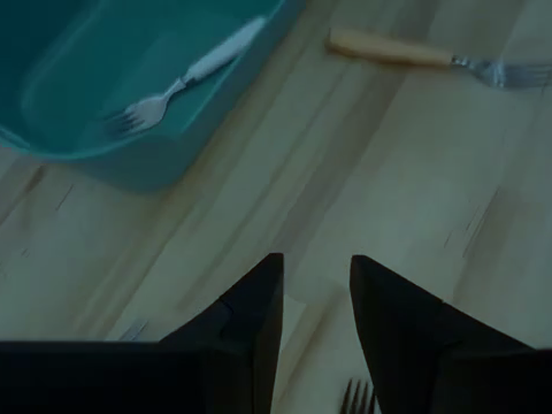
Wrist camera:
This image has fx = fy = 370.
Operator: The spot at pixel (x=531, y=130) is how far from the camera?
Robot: 315mm
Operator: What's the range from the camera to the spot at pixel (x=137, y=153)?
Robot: 193mm
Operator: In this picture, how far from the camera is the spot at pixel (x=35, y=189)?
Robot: 290mm
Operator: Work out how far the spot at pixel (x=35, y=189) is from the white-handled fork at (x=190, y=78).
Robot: 147mm
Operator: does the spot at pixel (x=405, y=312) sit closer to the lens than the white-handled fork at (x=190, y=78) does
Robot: yes
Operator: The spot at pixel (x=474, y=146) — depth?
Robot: 309mm
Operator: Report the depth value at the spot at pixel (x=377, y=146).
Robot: 307mm
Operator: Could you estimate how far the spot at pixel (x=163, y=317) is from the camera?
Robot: 269mm
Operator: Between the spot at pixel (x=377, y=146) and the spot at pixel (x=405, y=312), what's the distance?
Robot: 255mm
